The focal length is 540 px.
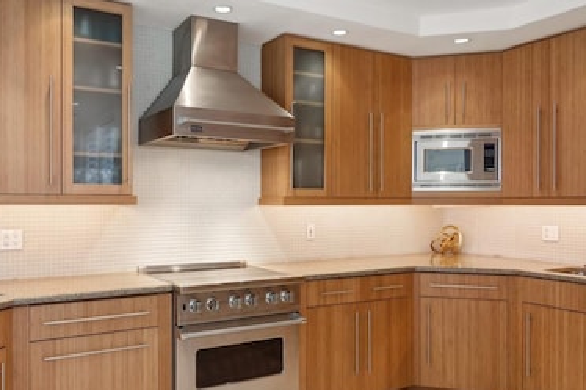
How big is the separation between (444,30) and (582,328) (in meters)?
1.96

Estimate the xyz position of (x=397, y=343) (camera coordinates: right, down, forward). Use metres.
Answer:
(0.67, 0.97, 3.58)

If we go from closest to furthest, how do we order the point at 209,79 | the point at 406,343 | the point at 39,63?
the point at 39,63
the point at 209,79
the point at 406,343

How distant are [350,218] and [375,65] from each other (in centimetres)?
111

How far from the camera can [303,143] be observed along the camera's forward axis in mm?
3525

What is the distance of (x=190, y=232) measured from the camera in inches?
133

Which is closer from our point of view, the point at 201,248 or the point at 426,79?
the point at 201,248

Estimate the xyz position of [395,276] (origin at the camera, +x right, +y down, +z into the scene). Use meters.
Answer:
(0.66, 0.53, 3.58)

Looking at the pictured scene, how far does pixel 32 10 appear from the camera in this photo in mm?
2573

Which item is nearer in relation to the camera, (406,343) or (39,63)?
(39,63)

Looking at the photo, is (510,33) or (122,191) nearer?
(122,191)

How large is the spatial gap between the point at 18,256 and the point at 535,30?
11.0ft

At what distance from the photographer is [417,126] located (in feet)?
13.2

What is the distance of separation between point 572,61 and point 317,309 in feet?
7.19

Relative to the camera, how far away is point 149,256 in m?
3.22

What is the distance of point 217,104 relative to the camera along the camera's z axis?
295cm

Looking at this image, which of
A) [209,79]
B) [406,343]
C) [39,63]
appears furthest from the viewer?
[406,343]

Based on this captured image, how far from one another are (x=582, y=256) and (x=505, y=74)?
1.34 meters

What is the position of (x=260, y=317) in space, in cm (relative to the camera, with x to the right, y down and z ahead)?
(-18, 68, 297)

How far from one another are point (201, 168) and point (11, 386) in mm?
1680

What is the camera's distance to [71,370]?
239 cm

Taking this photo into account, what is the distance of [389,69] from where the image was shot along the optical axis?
3.92 meters

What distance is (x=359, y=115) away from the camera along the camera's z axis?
3.75 m
